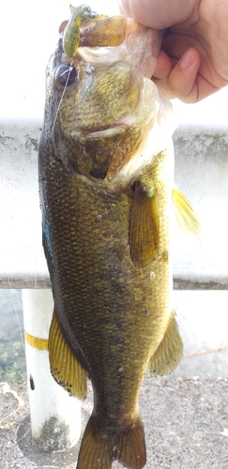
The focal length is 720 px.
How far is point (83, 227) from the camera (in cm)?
65.8
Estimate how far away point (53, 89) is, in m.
0.657
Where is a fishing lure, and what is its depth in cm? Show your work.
Location: (75, 28)
Endpoints: (65, 53), (87, 5)
Apparent size = √((87 - 65)² + (53 - 5)²) = 53 px
True size ≈ 4.5 cm
Depth = focal length × true size / apparent size = 720 × 4.5 / 53 = 61.1 cm
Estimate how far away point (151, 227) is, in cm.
64.8
